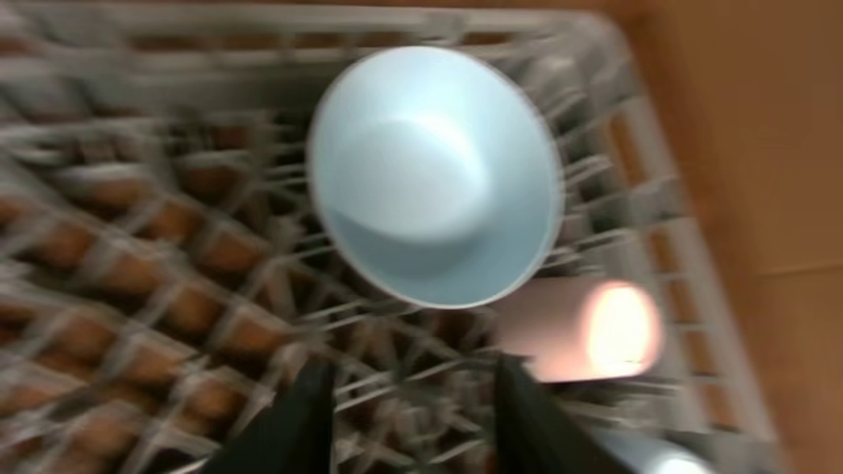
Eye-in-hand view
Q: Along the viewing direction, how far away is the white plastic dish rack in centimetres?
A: 24.9 cm
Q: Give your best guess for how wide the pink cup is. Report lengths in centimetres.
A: 6.1 cm
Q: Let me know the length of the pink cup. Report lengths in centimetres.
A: 10.4 cm
